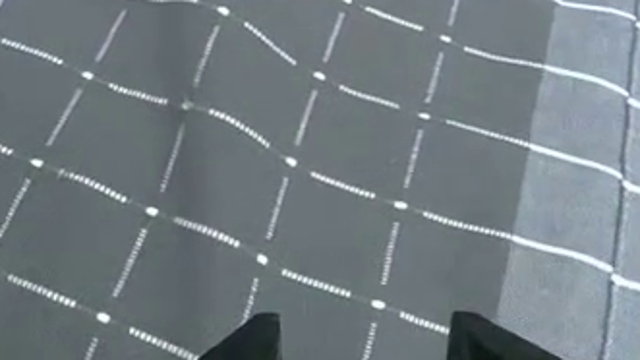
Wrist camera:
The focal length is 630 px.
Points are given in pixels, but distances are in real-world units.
point (x=74, y=22) / point (x=542, y=250) distance: 6.4 inches
point (x=260, y=293) camera range: 6.8 inches
point (x=283, y=76) camera depth: 8.0 inches
